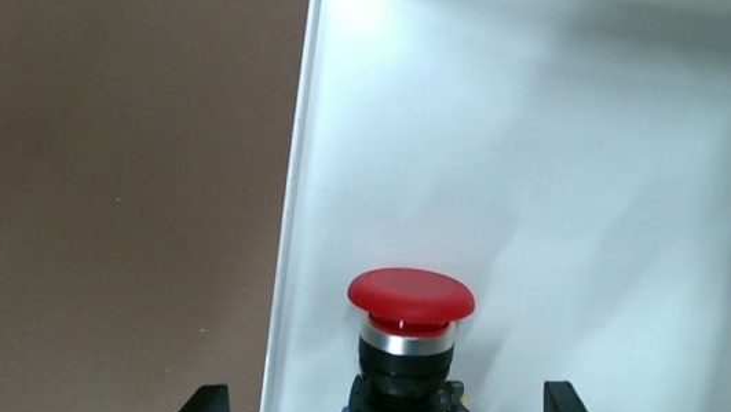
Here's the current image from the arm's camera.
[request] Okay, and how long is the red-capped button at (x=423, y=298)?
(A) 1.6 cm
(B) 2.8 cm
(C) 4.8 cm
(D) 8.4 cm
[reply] C
